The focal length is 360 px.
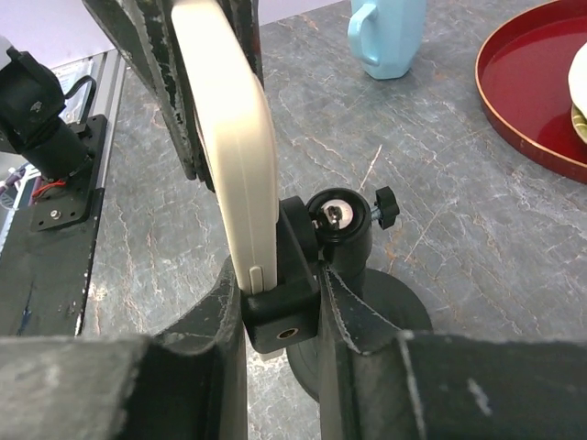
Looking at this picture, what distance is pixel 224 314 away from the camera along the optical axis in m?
0.091

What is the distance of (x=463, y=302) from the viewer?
0.921 ft

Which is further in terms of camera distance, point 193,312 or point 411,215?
point 411,215

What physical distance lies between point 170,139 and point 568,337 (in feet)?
1.513

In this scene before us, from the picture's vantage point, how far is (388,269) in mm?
309

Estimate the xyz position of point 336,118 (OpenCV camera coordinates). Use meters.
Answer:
(0.053, -0.123, 0.431)

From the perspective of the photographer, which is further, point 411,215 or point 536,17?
point 536,17

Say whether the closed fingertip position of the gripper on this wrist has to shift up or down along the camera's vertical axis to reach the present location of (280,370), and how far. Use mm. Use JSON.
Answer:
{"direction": "down", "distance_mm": 97}

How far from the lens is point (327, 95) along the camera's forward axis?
1.506ft

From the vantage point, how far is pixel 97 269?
0.374 m

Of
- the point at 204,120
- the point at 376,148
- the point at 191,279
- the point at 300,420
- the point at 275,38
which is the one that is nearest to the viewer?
the point at 204,120

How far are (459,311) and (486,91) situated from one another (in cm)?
26.5

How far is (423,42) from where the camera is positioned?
483mm

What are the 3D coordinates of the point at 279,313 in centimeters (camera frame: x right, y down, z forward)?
(-0.4, 2.8, 10.9)

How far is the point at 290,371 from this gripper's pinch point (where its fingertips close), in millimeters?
161

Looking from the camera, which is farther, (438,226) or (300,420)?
(438,226)

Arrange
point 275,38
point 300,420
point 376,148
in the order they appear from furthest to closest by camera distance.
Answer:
point 275,38, point 376,148, point 300,420

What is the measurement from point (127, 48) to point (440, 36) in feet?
1.609

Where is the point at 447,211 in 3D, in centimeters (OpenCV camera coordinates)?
(14.3, -0.9, 32.9)

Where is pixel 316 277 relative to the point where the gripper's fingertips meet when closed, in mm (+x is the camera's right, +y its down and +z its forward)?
(11, -1, -21)

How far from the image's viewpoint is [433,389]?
0.035 m

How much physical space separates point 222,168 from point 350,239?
8.2 centimetres

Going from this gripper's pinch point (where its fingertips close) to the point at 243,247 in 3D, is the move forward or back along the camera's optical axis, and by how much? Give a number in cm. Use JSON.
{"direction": "back", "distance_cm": 5.9}

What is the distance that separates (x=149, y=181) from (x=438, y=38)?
423 millimetres

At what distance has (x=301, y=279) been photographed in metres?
0.115

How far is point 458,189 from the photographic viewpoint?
1.117 feet

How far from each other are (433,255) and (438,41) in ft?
1.073
